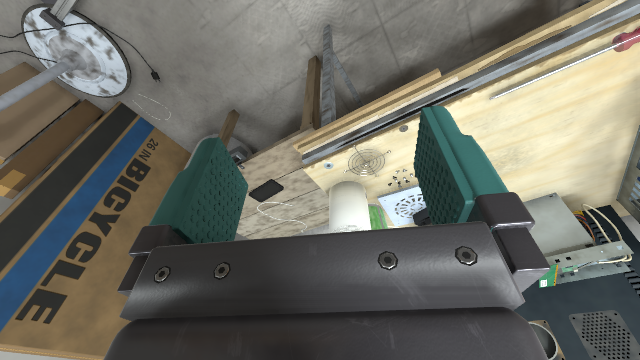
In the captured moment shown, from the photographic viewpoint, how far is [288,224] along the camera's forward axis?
119.5cm

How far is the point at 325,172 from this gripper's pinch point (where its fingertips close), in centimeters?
41.6

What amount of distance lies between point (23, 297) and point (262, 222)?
2.823 feet

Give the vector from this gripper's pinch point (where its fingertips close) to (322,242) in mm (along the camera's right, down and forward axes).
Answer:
(0, 31, -63)

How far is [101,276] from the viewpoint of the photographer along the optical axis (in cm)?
109.1

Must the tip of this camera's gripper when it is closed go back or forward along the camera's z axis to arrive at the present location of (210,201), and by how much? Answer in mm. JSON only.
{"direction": "back", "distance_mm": 22}

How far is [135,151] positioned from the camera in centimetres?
140.8

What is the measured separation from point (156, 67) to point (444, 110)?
1.582m

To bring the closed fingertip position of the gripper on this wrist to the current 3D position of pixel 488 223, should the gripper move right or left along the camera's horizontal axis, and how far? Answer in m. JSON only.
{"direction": "right", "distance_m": 0.045}

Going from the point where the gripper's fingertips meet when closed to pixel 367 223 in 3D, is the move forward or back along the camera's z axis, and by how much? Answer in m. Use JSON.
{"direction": "forward", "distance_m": 0.371}

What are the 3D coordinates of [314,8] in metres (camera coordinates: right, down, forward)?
(-0.024, -0.742, 1.086)

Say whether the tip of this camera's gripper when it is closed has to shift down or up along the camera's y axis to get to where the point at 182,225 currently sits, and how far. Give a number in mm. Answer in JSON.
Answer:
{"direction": "down", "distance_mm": 31}

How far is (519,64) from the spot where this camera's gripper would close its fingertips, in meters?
0.423

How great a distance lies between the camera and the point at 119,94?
4.517 feet

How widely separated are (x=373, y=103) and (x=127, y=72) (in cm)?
141.8

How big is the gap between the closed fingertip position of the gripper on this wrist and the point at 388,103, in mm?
376

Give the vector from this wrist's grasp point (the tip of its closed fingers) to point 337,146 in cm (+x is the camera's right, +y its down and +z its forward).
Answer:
(3.5, -5.3, 37.6)

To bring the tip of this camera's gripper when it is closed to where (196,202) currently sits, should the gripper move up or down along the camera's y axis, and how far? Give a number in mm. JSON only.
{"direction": "down", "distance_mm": 23}

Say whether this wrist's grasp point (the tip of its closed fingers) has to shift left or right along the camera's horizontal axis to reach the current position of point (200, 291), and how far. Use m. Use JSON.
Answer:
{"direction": "left", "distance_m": 0.031}

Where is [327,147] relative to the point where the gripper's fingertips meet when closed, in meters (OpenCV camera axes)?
(0.015, -0.052, 0.384)
